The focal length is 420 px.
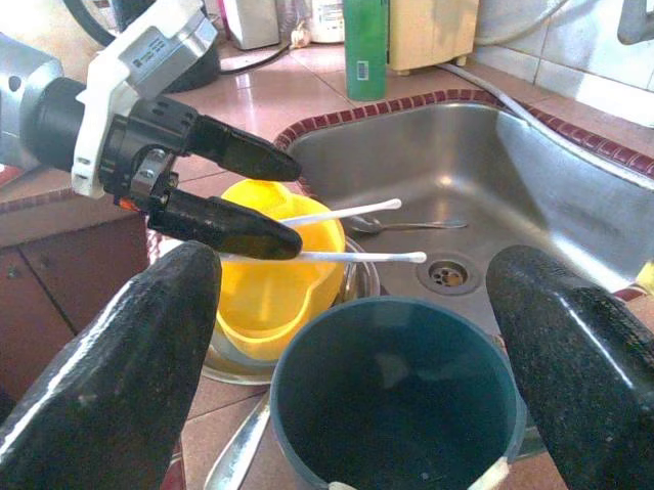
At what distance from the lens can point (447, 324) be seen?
171 mm

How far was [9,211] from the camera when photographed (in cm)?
67.6

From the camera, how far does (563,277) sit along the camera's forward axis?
7.6 cm

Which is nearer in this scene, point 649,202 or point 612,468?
point 612,468

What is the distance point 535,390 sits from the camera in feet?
0.259

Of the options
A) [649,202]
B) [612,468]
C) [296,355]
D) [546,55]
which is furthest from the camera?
[546,55]

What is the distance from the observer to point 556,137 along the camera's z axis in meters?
0.485

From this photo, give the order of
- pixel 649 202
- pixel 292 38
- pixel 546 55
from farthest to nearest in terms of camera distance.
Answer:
pixel 292 38 > pixel 546 55 > pixel 649 202

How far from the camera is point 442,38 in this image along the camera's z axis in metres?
0.635

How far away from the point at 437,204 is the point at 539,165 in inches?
6.58

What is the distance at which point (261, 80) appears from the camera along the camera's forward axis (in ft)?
2.391

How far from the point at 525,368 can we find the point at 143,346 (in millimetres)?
71

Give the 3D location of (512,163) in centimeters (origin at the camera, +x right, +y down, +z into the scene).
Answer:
(26.2, -11.6, 58.0)

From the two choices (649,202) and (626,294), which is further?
(649,202)

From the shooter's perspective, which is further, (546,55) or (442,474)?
(546,55)

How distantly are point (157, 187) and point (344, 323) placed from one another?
0.346ft

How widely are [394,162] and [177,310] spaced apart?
1.952 feet

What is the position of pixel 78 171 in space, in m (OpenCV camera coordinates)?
(-0.118, -0.035, 0.196)

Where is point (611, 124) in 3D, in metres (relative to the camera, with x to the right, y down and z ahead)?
(0.344, -0.146, 0.493)

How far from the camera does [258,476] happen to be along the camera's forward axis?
8.48 inches

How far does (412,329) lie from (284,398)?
2.47 inches

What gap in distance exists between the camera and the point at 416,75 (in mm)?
668

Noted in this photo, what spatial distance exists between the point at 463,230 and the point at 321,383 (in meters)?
0.479
